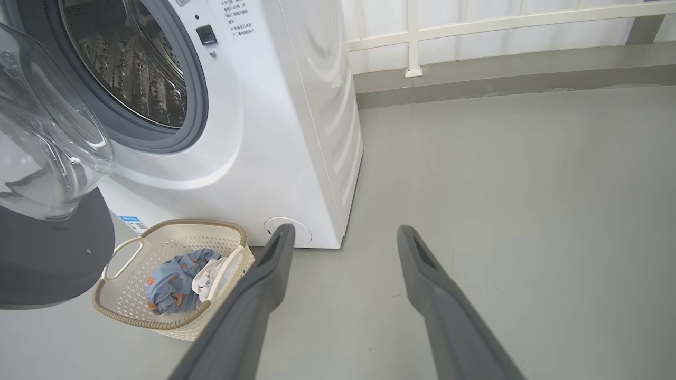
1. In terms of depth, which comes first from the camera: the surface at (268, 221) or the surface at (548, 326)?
The surface at (548, 326).
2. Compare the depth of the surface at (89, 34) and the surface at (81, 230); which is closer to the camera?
The surface at (81, 230).
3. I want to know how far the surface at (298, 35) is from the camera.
35.9 centimetres.
